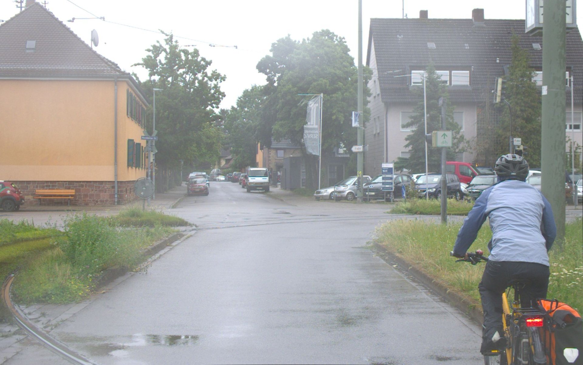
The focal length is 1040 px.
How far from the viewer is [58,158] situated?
179 ft

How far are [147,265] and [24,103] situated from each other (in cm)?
4036

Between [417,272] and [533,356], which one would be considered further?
[417,272]

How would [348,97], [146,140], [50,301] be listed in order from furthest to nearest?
[348,97], [146,140], [50,301]

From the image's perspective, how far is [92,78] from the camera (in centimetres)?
5446

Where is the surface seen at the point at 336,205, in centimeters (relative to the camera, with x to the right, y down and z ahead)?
(253, 142, 5607)

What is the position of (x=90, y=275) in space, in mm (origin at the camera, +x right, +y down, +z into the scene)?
(-2611, 1252, 13608)

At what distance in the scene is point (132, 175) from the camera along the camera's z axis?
5470 cm

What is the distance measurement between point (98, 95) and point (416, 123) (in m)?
25.2

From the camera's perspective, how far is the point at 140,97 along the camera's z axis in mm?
57898

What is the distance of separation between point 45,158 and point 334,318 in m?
45.0

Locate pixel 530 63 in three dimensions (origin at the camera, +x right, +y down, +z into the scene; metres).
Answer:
(16.78, -8.00, 72.65)

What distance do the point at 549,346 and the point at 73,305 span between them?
304 inches

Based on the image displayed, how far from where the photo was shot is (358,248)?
2289 centimetres

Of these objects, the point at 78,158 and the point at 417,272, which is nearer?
the point at 417,272

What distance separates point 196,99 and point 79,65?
25.6 metres

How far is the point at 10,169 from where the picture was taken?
54.3m

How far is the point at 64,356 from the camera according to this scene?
8.79 m

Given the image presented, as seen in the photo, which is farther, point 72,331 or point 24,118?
point 24,118

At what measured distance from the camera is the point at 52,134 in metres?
54.4

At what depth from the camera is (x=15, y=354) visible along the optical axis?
8947 millimetres

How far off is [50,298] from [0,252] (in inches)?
283

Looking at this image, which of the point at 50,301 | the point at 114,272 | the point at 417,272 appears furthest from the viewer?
the point at 417,272
